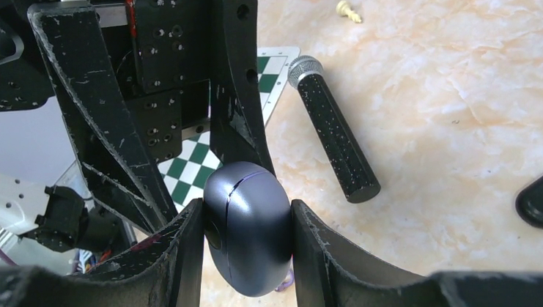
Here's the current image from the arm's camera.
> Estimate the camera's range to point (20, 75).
20 centimetres from the camera.
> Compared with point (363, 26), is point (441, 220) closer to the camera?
Yes
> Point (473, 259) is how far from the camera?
Approximately 29 centimetres.
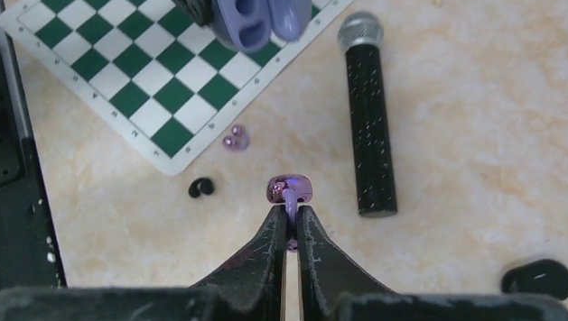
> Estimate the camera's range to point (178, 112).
45 centimetres from the camera.
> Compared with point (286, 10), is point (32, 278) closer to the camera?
No
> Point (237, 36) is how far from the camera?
Approximately 20 centimetres.
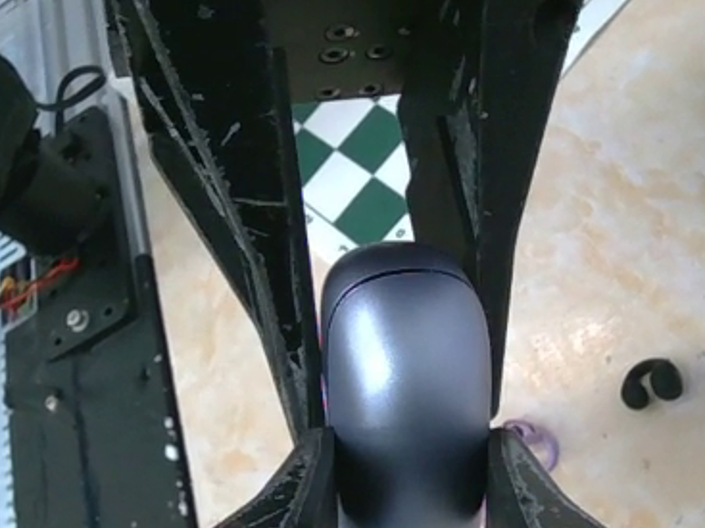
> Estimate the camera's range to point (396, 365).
13 centimetres from the camera.
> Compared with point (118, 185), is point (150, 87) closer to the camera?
Yes
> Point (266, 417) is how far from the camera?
Approximately 45 centimetres.
